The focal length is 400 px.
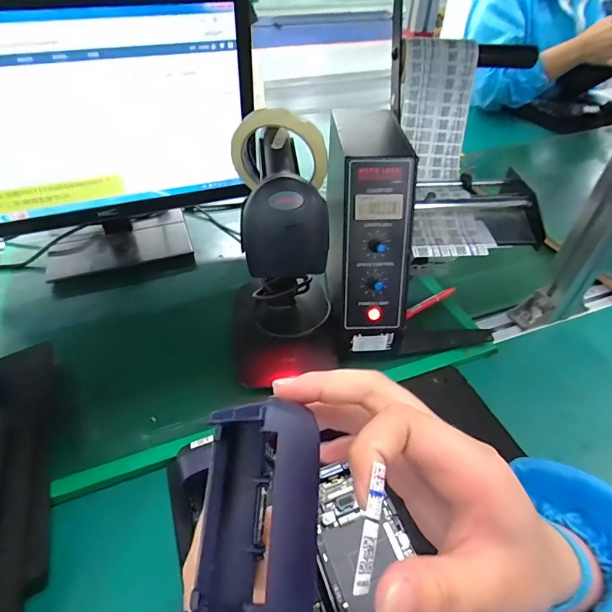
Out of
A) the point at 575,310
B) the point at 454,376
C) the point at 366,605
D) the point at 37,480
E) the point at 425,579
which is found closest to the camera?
the point at 425,579

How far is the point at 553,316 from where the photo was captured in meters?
0.569

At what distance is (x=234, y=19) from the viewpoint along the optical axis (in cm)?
45.0

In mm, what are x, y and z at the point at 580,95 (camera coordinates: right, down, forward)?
(739, -568, 1087)

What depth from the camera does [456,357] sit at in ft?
1.669

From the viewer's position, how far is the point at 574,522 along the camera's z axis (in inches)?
9.76

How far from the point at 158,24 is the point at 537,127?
1.270m

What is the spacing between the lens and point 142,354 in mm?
501

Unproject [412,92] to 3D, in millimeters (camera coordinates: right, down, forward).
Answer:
(120, -240, 454)

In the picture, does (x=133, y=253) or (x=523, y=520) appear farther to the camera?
(x=133, y=253)

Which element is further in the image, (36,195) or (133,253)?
(133,253)

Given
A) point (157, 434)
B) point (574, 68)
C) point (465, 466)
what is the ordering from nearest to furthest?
point (465, 466) → point (157, 434) → point (574, 68)

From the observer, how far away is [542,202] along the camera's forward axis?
144.4cm

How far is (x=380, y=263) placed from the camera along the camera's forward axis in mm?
426

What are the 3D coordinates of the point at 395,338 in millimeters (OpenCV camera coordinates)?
(103, 37, 464)

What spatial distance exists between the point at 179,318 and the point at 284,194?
0.298 meters

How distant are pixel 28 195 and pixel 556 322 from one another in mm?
741

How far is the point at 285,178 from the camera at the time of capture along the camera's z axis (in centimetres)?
30.7

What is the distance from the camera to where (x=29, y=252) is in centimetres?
63.8

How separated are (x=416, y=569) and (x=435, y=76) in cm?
47.8

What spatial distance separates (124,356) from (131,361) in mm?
13

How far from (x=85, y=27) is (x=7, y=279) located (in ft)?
1.145

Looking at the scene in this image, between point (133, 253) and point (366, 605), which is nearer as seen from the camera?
point (366, 605)
